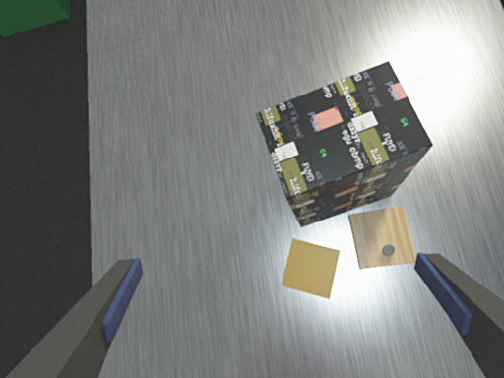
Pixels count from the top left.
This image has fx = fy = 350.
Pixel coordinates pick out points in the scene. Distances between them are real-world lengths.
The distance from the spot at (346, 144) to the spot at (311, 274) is 0.168 m.
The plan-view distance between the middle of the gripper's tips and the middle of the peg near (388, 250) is 0.095 m.
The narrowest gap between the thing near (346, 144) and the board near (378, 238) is 0.006 m.
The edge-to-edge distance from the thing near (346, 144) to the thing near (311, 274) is 0.020 m.
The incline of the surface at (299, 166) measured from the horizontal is 0 degrees.
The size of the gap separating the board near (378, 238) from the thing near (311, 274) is 0.020 m.
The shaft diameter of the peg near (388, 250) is 0.013 m.
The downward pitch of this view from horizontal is 72 degrees.
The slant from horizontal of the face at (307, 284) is 0 degrees.
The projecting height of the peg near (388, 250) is 0.009 m.
